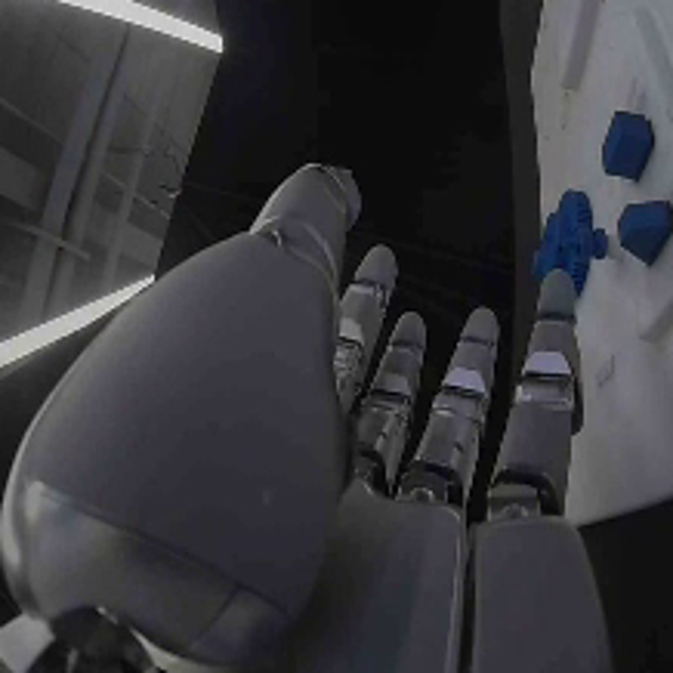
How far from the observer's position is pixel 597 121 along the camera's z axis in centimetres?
20.8

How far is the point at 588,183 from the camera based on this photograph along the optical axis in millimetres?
224

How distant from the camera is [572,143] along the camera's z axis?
9.97 inches

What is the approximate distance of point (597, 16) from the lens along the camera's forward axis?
20.1cm

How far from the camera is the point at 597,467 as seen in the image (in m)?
0.183
